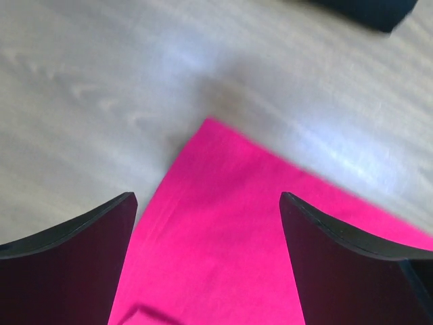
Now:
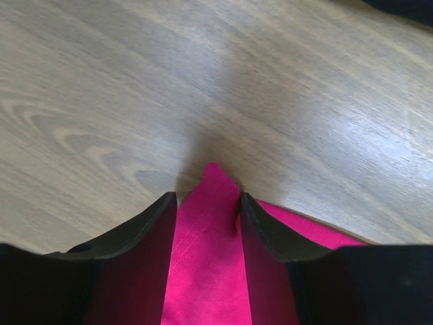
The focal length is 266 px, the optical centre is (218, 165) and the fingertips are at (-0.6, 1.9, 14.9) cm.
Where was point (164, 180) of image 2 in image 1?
[163, 125]
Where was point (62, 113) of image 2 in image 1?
[80, 72]
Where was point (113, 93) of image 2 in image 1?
[122, 56]
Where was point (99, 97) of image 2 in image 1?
[111, 59]
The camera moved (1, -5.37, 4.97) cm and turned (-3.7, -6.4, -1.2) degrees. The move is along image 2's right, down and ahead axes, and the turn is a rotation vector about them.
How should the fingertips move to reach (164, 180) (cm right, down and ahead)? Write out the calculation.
In image 1: (163, 125)
Lens distortion: small
Without the rotation = (163, 125) rotated by (3.7, 6.4, 1.2) degrees = (194, 107)
Shift in y = 107 − 180 = -73 px
Pixels from centre = 107 − 165 = -58 px
Depth = (focal length × move down − pixels from centre × move ahead) ÷ shift = (266 × (-5.37) − (-58) × 4.97) ÷ (-73) = (-1428.42 − (-288.26)) ÷ (-73) = -1140.16 ÷ (-73) = 15.6 cm
Right of the camera = (x − centre x) × depth ÷ focal length = (164 − 218) × 15.6 ÷ 266 = -3.2 cm
Down from the camera = (y − centre y) × depth ÷ focal length = (180 − 165) × 15.6 ÷ 266 = 0.9 cm
From the fingertips = (right, down, depth) − fingertips = (-3.2, 0.9, 15.6) − (-0.6, 1.9, 14.9) = (-2.6, -1.0, 0.7) cm
If I closed now, would that point be between the fingertips? maybe
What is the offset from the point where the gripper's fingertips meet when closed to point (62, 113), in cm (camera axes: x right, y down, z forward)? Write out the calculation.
In image 1: (80, 72)
Lens distortion: small
Without the rotation = (80, 72) rotated by (3.7, 6.4, 1.2) degrees = (115, 55)
Shift in y = 55 − 113 = -58 px
Pixels from centre = 55 − 165 = -110 px
Depth = (focal length × move down − pixels from centre × move ahead) ÷ shift = (266 × (-5.37) − (-110) × 4.97) ÷ (-58) = (-1428.42 − (-546.7)) ÷ (-58) = -881.72 ÷ (-58) = 15.2 cm
Right of the camera = (x − centre x) × depth ÷ focal length = (62 − 218) × 15.2 ÷ 266 = -8.9 cm
Down from the camera = (y − centre y) × depth ÷ focal length = (113 − 165) × 15.2 ÷ 266 = -3.0 cm
From the fingertips = (right, down, depth) − fingertips = (-8.9, -3.0, 15.2) − (-0.6, 1.9, 14.9) = (-8.3, -4.9, 0.3) cm
If I closed now, would that point be between the fingertips? no
